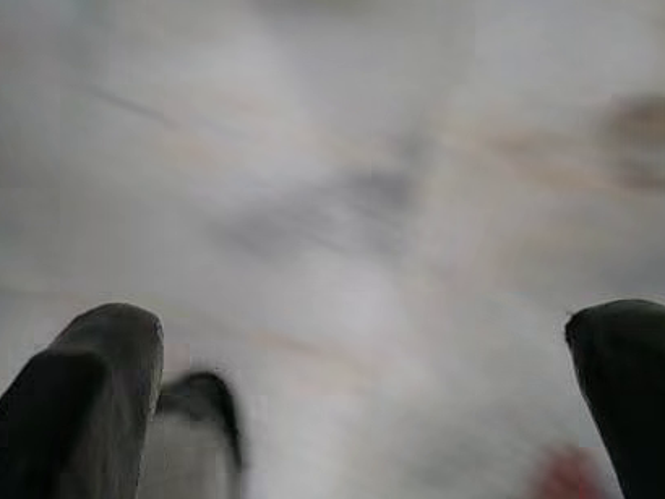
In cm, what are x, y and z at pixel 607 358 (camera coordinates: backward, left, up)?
(-9.5, -3.8, -1.5)

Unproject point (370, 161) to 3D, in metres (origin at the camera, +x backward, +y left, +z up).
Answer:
(-0.620, -0.035, 0.083)

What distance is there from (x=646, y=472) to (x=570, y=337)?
0.084 feet

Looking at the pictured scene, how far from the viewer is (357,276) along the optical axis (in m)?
0.632

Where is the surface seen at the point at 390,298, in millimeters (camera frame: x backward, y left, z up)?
(-642, -55, -48)

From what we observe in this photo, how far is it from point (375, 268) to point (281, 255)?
9.2cm

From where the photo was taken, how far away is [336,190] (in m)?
0.617

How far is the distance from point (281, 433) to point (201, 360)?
10.8 cm

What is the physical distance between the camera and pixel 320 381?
2.098ft

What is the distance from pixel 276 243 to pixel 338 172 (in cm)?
8.8

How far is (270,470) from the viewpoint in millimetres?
643

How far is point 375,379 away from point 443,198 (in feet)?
0.618

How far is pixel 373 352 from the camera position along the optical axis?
25.44 inches

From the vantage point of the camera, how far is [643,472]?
0.288 ft

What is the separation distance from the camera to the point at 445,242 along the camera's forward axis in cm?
64.5

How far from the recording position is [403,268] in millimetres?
640

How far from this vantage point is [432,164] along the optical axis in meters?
0.633
